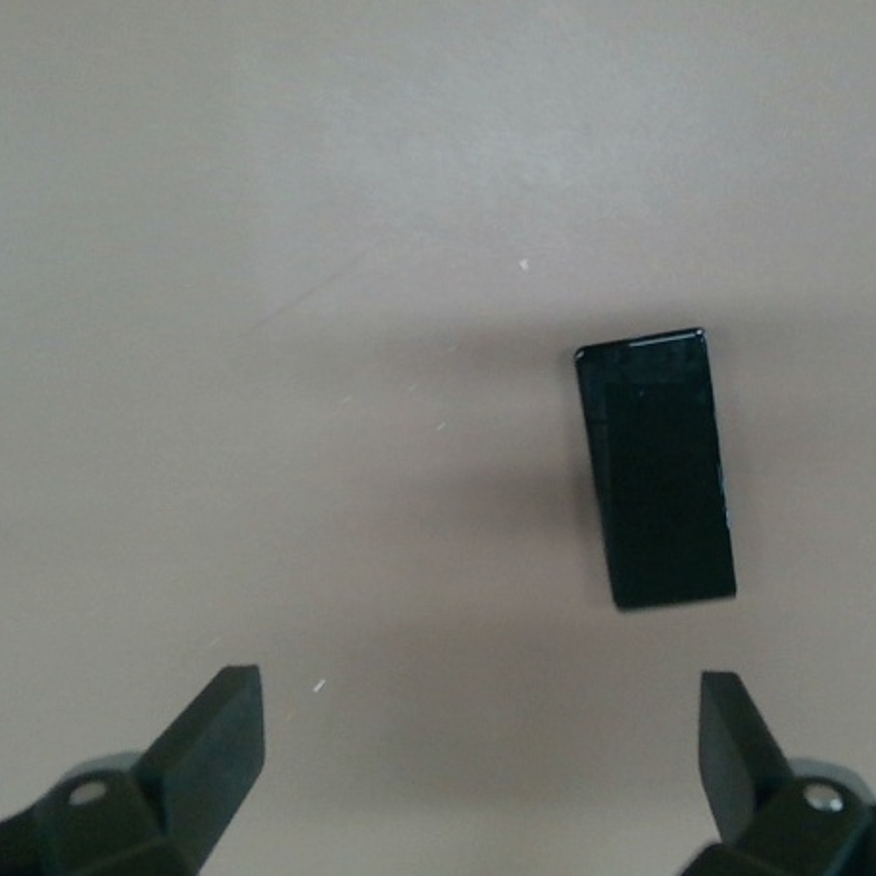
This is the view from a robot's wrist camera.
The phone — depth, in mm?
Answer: 401
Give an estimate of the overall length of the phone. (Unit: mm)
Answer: 156
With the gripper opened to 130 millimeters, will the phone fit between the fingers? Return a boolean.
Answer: True
